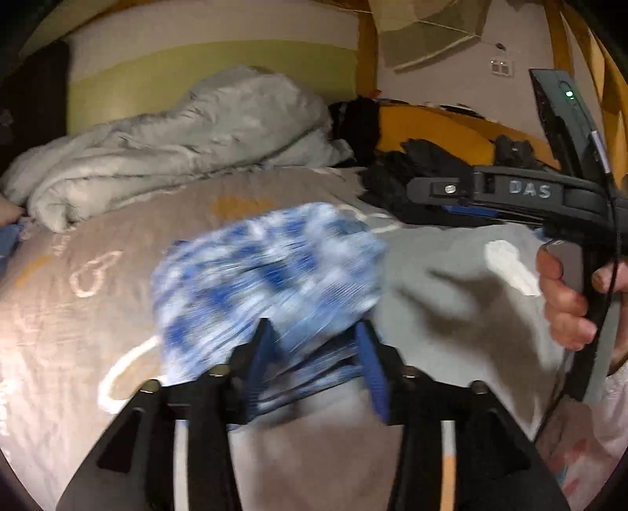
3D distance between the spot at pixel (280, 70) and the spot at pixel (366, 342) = 118 cm
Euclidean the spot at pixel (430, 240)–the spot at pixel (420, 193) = 23 cm
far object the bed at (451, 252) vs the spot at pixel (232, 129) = the spot at pixel (232, 129)
